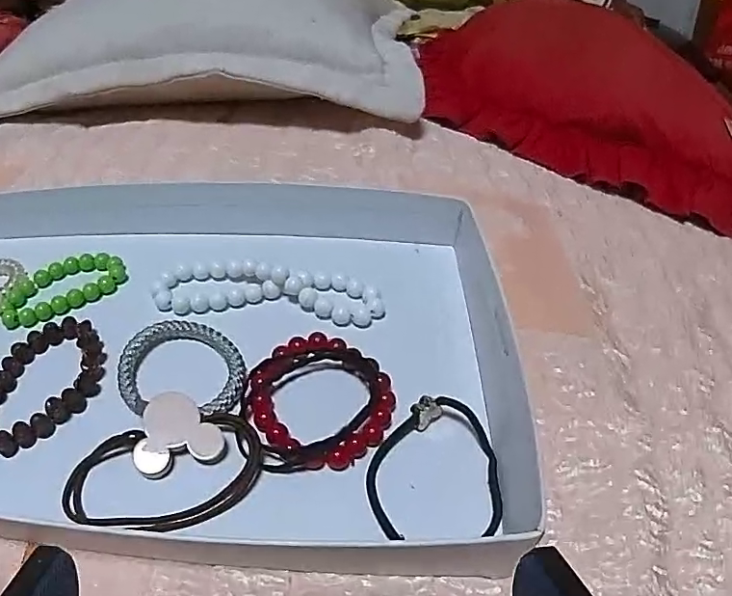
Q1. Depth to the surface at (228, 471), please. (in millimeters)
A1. around 222 mm

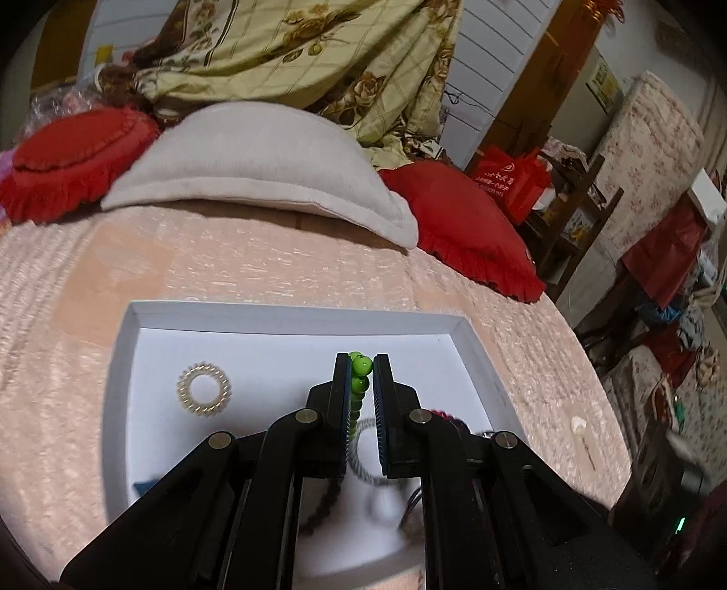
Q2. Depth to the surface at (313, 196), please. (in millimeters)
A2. around 309 mm

